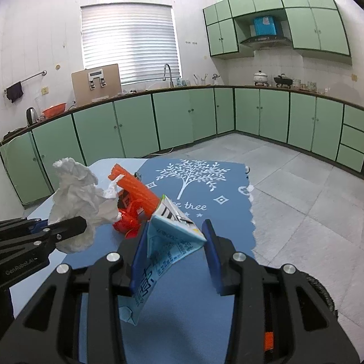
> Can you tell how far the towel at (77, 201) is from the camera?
140 millimeters.
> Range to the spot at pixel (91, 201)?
150 millimeters.
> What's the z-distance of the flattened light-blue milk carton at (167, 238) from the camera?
105 millimeters.
